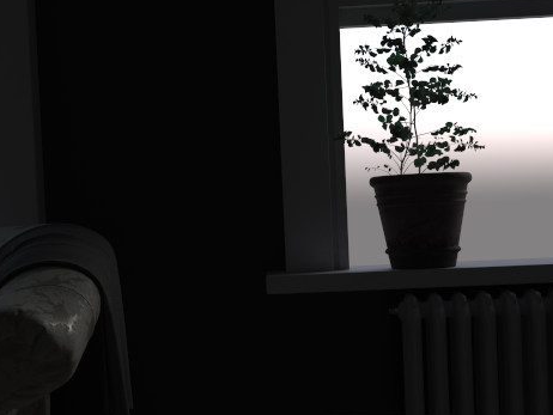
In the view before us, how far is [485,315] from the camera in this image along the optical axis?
148 inches

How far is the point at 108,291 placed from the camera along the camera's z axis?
2.86 meters

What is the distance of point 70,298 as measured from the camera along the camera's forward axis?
2633 mm

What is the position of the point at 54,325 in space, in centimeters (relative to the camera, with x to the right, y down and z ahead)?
(-52, 28, 247)

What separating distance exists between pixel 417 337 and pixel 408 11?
1.14 metres

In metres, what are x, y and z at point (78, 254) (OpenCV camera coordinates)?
(-0.54, 0.13, 2.88)

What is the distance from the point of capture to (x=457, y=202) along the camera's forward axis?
12.7 feet

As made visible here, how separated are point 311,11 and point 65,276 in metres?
1.70

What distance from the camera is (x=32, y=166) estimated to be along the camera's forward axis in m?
4.00

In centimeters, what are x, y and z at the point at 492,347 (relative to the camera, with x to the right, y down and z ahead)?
(76, 49, 375)

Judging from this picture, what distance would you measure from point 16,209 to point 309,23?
4.30 feet

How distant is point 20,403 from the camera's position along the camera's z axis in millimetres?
2469

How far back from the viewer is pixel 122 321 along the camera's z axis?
3153mm

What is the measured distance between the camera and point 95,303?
2.73 metres

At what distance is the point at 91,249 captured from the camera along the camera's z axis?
2.98 m
